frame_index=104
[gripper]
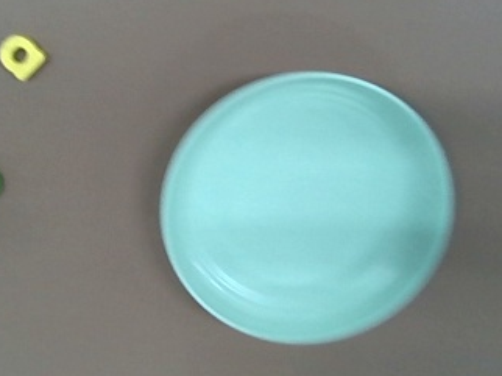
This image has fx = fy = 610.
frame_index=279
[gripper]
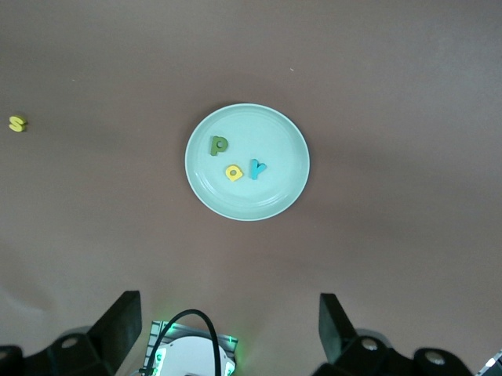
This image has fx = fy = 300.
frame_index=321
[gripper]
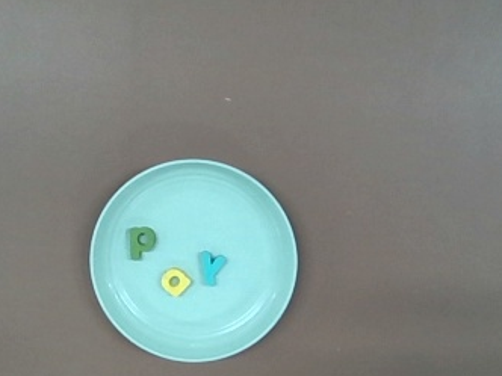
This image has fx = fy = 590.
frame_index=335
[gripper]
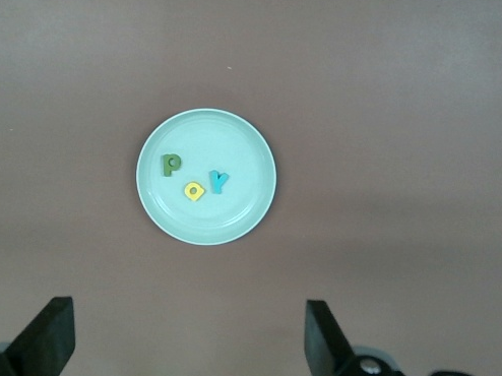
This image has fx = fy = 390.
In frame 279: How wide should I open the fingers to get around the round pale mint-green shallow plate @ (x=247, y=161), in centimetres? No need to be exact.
20 centimetres.

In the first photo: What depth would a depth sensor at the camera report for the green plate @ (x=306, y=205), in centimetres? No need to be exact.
43 centimetres.

